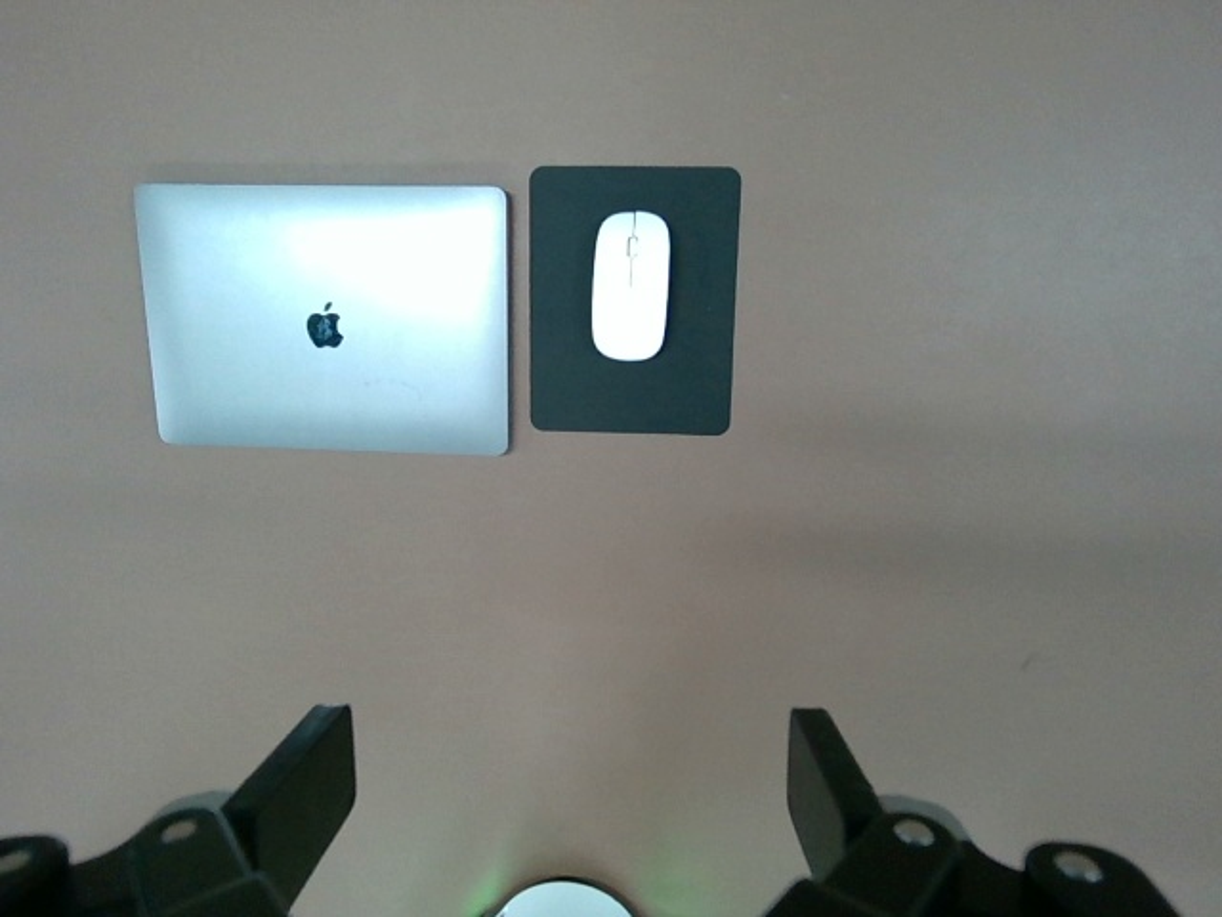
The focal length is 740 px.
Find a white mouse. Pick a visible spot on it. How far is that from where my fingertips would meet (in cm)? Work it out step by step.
Where the fingertips would meet: at (570, 746), depth ≈ 16.4 cm
White mouse: at (634, 239), depth ≈ 56.5 cm
Ahead = object depth - fingertip depth = 56.5 - 16.4 = 40.1 cm
Right of the fingertips ≈ 2.4 cm
Down from the fingertips ≈ -23.6 cm
Total distance = sqrt(ahead^2 + right^2 + down^2) = sqrt(40.1^2 + 2.4^2 + (-23.6)^2) = 46.6 cm
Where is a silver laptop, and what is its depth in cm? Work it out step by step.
Pixel: (329, 316)
Edge pixels: (148, 317), (507, 320)
Span in pixels = sqrt((507 - 148)^2 + (320 - 317)^2) = 359 px
Physical span ≈ 30.2 cm
Distance = focal length * physical span / span in pixels = 740 * 30.2 / 359 = 62.3 cm
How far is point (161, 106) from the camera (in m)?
0.578
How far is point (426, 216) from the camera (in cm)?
57.8
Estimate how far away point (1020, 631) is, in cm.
63.1
